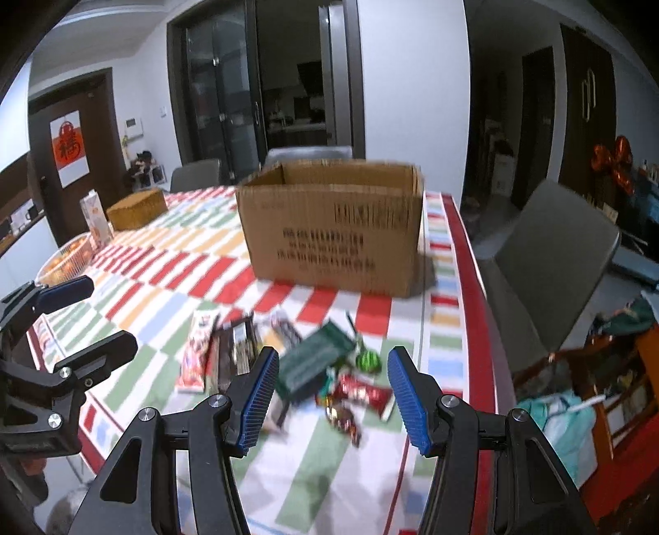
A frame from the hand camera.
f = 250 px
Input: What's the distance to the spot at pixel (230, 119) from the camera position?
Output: About 152.2cm.
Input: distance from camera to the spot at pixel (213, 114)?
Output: That's 151.8cm.
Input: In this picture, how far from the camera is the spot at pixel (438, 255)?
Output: I'd estimate 41.7cm.
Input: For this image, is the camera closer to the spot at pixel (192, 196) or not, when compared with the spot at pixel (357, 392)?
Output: No.
